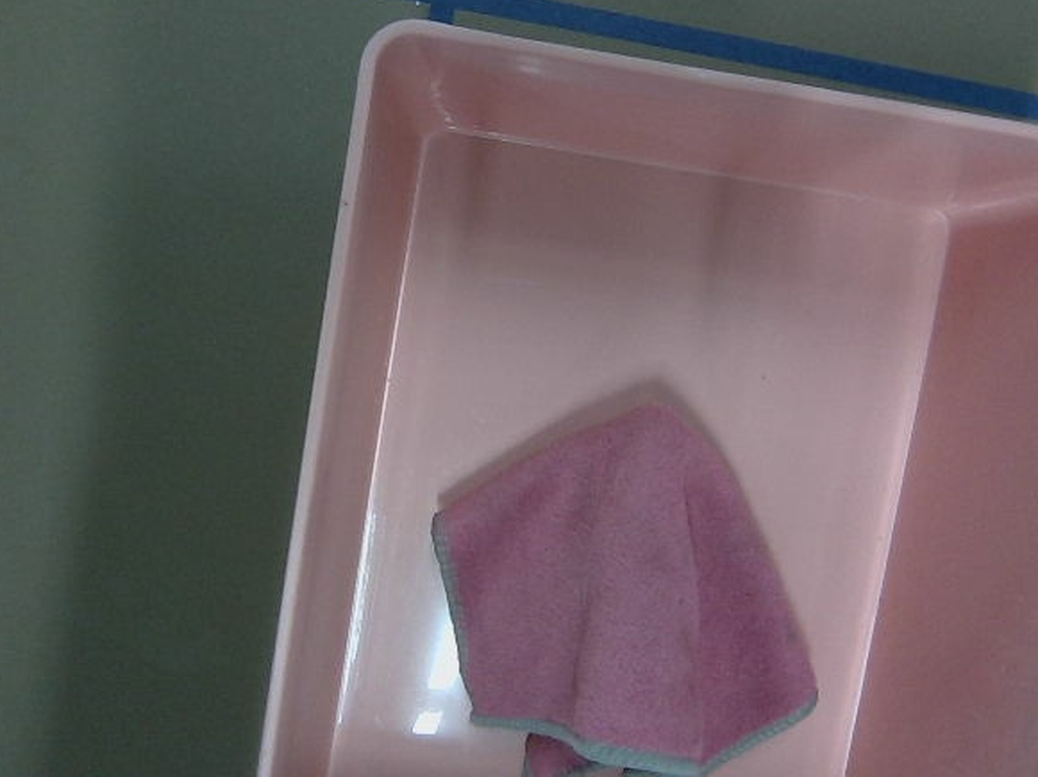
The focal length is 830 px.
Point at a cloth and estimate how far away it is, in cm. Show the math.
Position in the image: (627, 599)
Opposite edges: (464, 677), (763, 539)
Span in pixels = √((763 − 464)² + (677 − 539)²) = 329 px
Real span ≈ 13.6 cm
Depth = focal length × real span / span in pixels = 830 × 13.6 / 329 = 34.3 cm
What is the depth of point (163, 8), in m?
0.332
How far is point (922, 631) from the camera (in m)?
0.324
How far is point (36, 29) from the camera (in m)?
0.332
